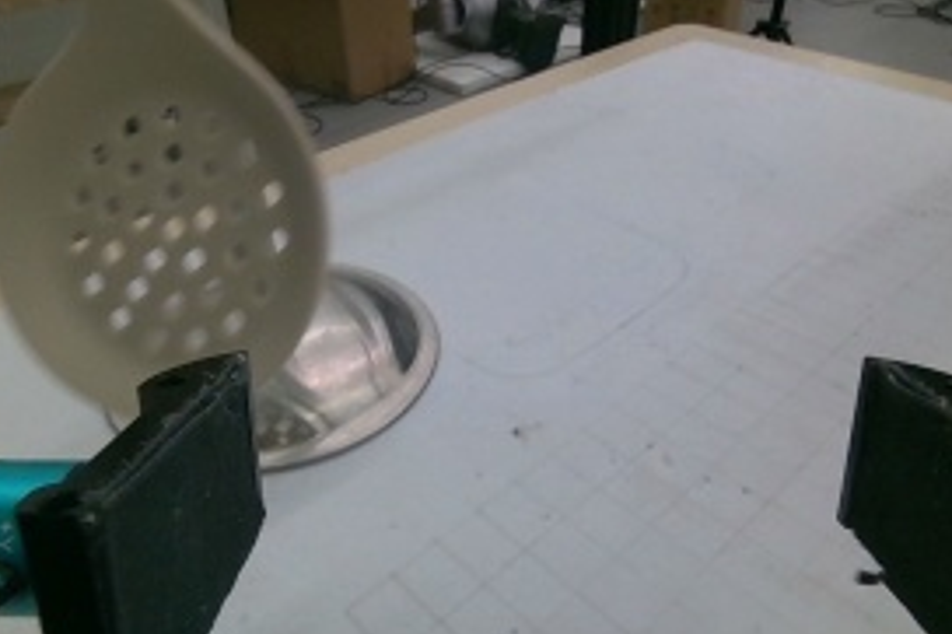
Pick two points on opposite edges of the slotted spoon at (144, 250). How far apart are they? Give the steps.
True size ≈ 10.7 cm
Edge pixels: (82, 390), (235, 48)
Apparent size = √((235 − 82)² + (390 − 48)²) = 375 px
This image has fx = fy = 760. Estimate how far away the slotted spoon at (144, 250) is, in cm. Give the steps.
Depth = focal length × true size / apparent size = 760 × 10.7 / 375 = 21.7 cm
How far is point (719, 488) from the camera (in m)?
0.283
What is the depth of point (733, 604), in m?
0.244
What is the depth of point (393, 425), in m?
0.311
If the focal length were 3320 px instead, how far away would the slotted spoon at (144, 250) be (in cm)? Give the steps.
Depth = focal length × true size / apparent size = 3320 × 10.7 / 375 = 94.7 cm
